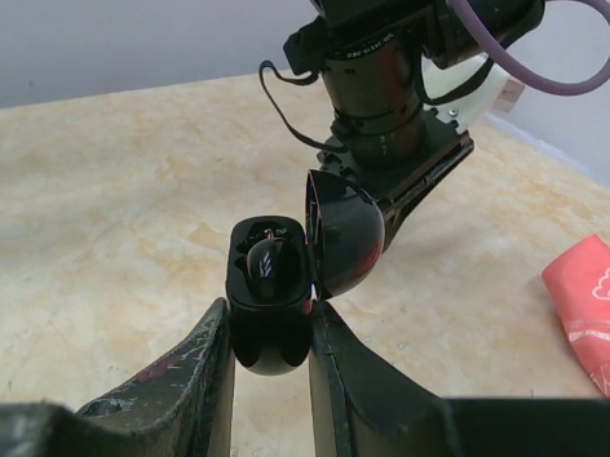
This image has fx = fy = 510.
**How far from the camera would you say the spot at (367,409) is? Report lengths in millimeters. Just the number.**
72

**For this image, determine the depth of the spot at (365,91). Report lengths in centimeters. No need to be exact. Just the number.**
30

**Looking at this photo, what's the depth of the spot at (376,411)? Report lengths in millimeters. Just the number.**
71

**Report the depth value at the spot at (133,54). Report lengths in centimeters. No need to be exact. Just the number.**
71

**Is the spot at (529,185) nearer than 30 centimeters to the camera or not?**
Nope

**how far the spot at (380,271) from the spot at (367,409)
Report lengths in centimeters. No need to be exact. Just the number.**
36

